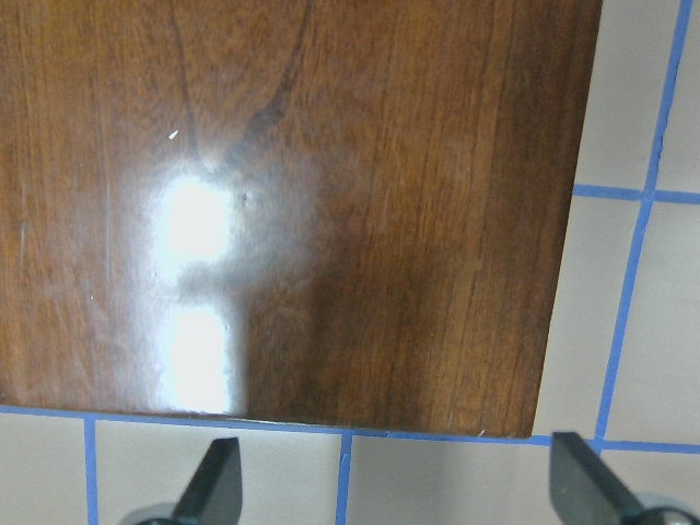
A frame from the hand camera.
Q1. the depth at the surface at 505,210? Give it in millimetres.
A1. 228

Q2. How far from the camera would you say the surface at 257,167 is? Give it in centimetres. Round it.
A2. 22

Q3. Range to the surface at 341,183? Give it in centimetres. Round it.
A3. 23

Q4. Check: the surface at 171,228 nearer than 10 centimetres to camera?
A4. no

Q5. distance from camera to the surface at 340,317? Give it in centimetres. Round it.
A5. 24

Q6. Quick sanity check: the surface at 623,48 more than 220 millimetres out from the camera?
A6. yes

